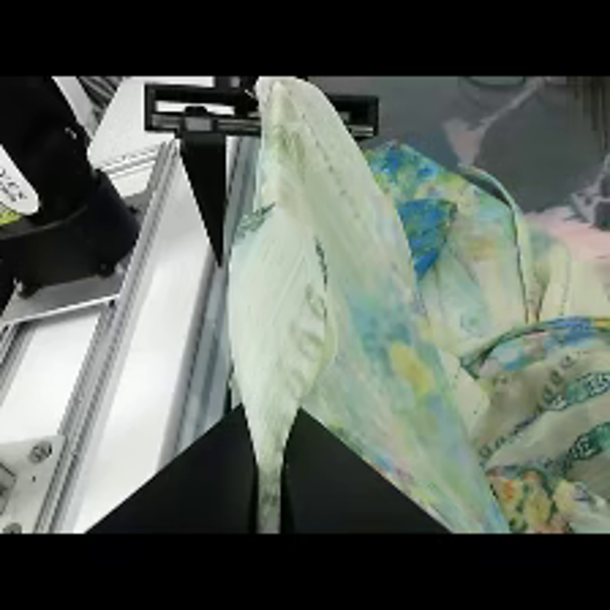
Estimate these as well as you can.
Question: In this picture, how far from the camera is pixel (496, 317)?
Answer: 44.4 centimetres

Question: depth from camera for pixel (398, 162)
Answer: 63.0 centimetres

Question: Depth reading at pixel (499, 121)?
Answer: 61.6 centimetres

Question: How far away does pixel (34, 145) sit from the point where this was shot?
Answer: 56.4 centimetres

